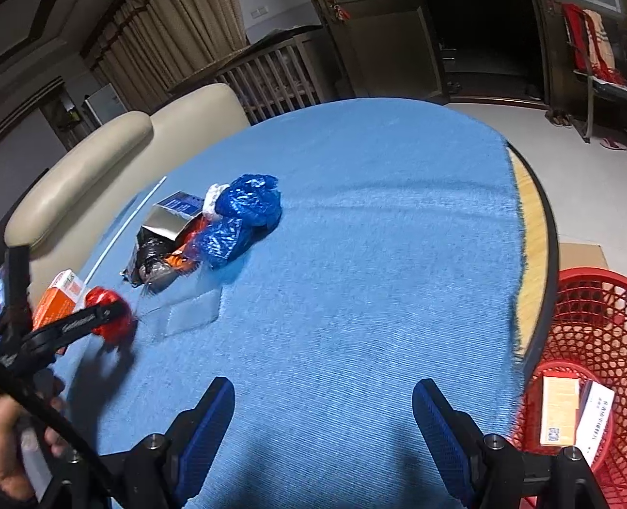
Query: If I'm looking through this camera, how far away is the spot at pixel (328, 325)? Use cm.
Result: 21.1 centimetres.
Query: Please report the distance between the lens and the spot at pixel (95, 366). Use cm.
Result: 28.4 centimetres.
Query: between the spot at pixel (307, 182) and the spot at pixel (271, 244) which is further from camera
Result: The spot at pixel (307, 182).
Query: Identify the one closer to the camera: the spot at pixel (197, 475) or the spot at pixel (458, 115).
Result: The spot at pixel (197, 475).
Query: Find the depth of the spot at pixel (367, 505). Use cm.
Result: 11.3 centimetres.
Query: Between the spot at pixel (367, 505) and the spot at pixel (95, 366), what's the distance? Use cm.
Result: 35.2 centimetres.
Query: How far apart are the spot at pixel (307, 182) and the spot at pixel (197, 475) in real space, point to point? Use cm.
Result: 35.5 centimetres.
